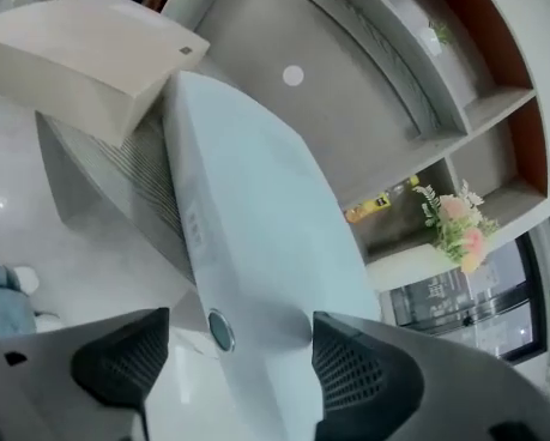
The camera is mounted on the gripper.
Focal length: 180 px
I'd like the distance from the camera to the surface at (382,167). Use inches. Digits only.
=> 16.1
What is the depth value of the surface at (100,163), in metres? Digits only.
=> 0.100
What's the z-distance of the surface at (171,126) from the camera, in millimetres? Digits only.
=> 141
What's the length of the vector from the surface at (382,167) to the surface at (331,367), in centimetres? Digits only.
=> 45.4
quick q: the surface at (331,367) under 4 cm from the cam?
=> no
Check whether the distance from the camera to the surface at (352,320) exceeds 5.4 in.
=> no
